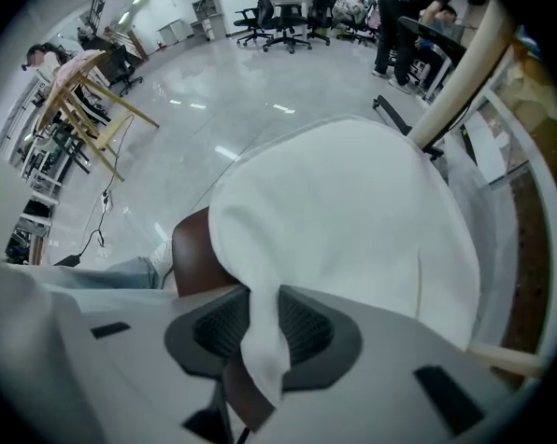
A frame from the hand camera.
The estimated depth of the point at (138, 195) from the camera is 64 centimeters.
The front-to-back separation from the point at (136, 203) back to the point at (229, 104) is 16 centimeters.
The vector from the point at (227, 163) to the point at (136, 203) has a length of 64 centimeters.
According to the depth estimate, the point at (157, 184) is 65 centimeters from the camera.
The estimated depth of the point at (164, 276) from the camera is 47 centimeters.
